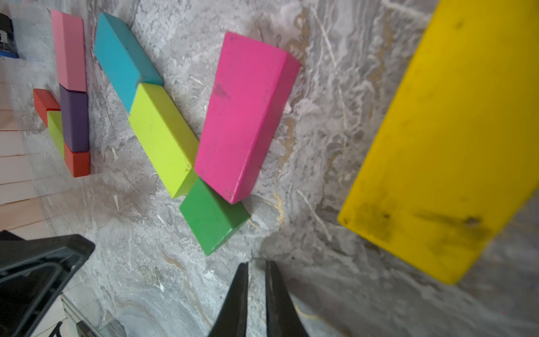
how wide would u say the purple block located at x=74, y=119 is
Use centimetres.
2.7 centimetres.
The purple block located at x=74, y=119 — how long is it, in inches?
2.4 inches.
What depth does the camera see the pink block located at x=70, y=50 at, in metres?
0.172 metres.
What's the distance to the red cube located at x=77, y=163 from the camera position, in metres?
0.214 metres.
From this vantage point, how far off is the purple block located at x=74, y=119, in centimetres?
19.4 centimetres.
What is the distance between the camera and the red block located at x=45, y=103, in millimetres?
245 millimetres.
